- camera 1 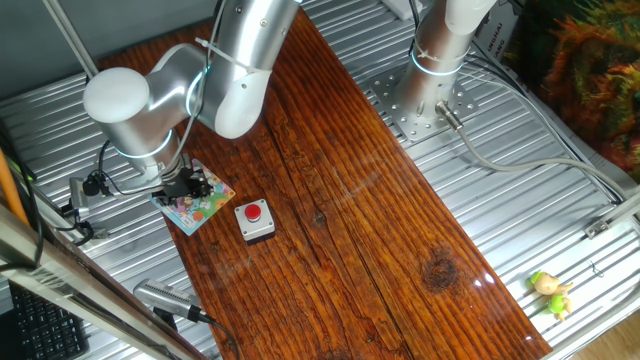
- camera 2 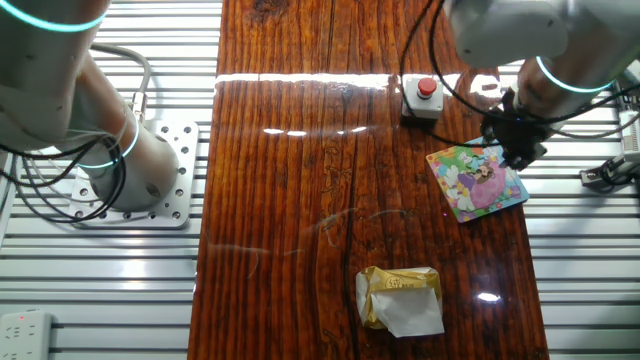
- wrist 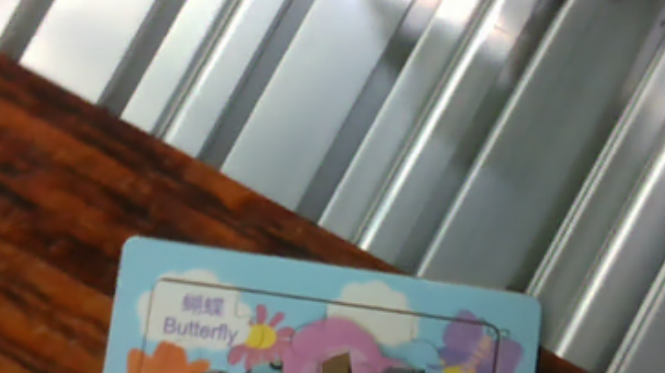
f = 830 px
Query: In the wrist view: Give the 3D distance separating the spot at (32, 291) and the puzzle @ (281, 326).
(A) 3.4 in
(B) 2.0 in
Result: (A) 3.4 in
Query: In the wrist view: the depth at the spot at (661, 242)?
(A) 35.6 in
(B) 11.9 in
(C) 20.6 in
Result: (B) 11.9 in
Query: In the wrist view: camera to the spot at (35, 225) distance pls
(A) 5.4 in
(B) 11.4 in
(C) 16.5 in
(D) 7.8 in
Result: (B) 11.4 in
